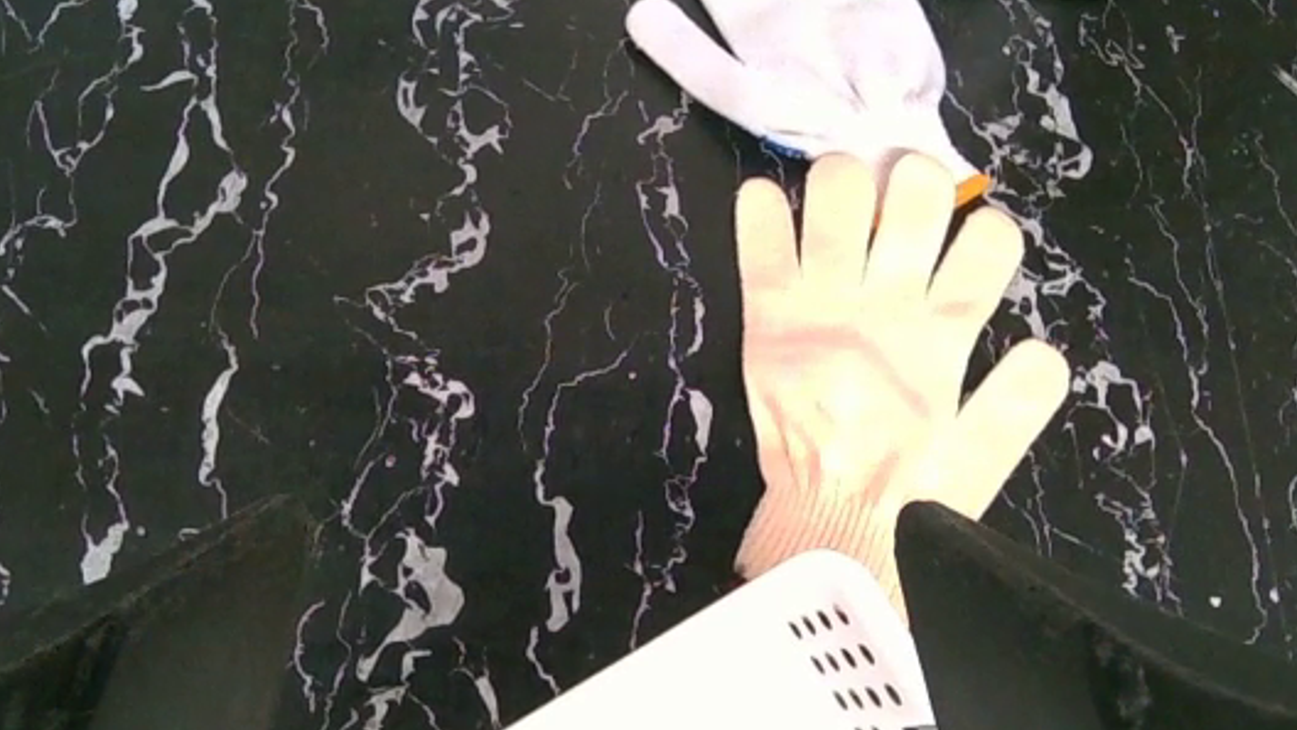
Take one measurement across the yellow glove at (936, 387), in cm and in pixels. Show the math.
True size: about 14.1 cm
Endpoints: (747, 387), (1067, 387)
Size in the image = 1067 - 747 = 320 px
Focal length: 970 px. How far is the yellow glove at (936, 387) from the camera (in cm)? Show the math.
Depth = focal length * true size / size in the image = 970 * 14.1 / 320 = 42.7 cm
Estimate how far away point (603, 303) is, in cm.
41.6
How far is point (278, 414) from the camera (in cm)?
39.1
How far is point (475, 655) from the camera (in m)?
0.368
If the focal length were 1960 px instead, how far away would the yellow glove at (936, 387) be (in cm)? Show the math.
Depth = focal length * true size / size in the image = 1960 * 14.1 / 320 = 86.4 cm
